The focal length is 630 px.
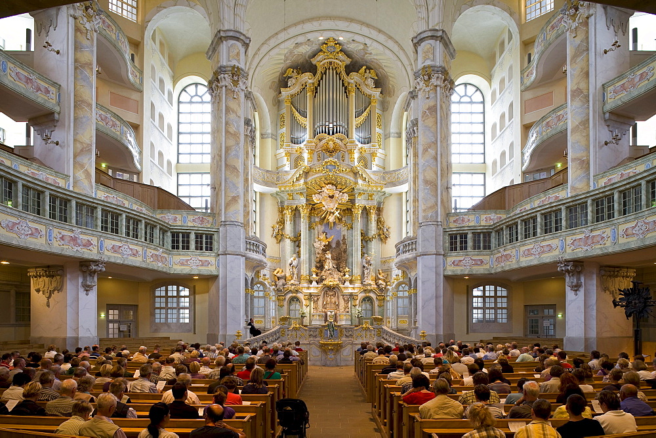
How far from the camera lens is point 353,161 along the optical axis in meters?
44.6

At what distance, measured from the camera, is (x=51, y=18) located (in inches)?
878

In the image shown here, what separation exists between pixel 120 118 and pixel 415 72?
47.0 ft

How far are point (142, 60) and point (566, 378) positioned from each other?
101ft

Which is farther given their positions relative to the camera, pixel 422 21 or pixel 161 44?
pixel 161 44

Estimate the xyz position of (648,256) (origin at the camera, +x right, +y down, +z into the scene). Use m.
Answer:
(10.11, 1.17, 19.86)

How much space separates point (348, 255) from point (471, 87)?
14292 millimetres

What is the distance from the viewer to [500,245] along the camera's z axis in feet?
94.0

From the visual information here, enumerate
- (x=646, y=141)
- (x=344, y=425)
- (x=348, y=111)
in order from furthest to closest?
(x=348, y=111) → (x=646, y=141) → (x=344, y=425)

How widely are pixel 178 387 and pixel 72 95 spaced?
17.6 metres

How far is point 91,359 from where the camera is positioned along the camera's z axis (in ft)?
53.3

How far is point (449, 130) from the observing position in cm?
3228

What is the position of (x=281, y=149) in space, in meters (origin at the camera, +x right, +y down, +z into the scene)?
(-3.35, -5.02, 45.62)

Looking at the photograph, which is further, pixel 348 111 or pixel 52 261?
pixel 348 111

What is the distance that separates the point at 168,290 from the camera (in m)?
31.9

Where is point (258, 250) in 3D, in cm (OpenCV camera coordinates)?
(-375, 169, 3409)

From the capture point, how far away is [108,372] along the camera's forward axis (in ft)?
35.2

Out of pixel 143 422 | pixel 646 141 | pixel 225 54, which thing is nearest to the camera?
pixel 143 422

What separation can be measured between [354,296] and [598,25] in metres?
25.3

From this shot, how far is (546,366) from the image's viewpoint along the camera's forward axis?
40.4 ft

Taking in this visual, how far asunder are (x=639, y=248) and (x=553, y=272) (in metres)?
8.30

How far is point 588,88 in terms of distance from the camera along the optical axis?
73.9 feet

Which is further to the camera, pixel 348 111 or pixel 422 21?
pixel 348 111
